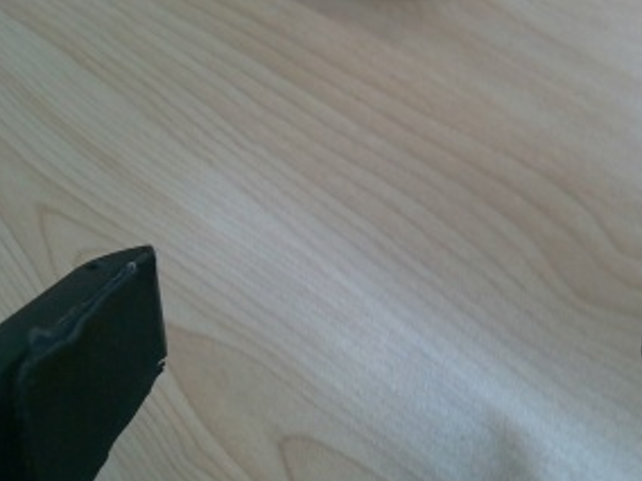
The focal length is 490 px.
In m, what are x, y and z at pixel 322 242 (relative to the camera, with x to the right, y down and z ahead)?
(0.001, 0.001, 0.174)

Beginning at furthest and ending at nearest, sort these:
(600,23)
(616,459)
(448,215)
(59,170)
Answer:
(600,23)
(59,170)
(448,215)
(616,459)

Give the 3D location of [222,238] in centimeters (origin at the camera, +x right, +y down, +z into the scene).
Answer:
(-3.5, -0.1, 17.9)

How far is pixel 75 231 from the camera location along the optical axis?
18.7cm

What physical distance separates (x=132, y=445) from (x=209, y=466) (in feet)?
0.077

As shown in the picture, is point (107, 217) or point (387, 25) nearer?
point (107, 217)

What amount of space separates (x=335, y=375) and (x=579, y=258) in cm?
9.1

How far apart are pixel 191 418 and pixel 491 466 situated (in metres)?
0.086

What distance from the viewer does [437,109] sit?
0.667 ft

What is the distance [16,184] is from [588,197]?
0.220m

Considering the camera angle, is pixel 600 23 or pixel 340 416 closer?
pixel 340 416

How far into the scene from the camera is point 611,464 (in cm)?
12.9

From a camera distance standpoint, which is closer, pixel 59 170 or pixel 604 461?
pixel 604 461

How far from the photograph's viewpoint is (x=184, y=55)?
23.6 centimetres

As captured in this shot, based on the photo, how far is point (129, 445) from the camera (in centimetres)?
14.4

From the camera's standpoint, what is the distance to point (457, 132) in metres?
0.196

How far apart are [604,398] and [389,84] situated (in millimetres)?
147

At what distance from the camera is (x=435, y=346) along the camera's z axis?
5.92 inches

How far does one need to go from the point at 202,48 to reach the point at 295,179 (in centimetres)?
9.6

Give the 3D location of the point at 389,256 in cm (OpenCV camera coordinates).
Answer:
(2.4, 0.5, 16.8)

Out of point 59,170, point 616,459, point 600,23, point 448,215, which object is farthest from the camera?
point 600,23

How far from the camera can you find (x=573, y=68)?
21.0cm

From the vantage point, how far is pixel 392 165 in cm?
18.9
